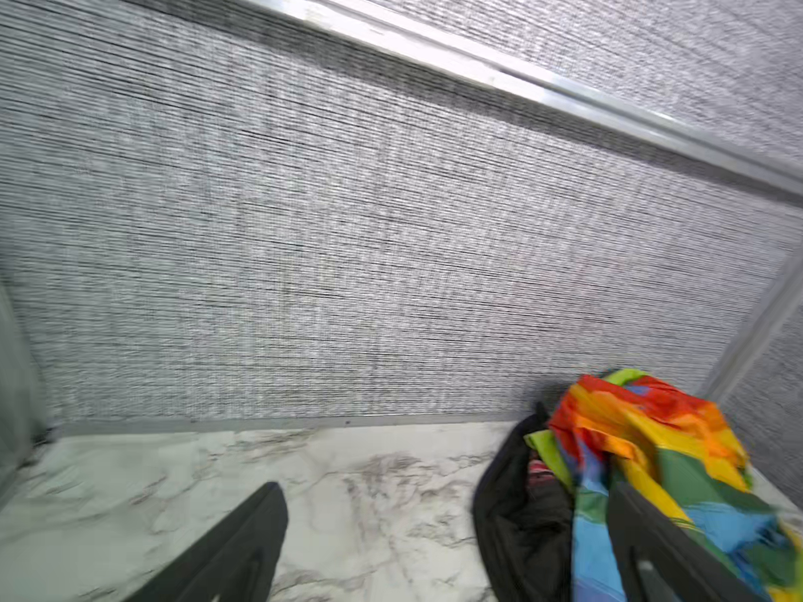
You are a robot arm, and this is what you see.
The gripper's remaining advance to be level with the rainbow-striped cloth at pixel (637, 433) is 26.0cm.
To line up with the rainbow-striped cloth, the gripper must shift right.
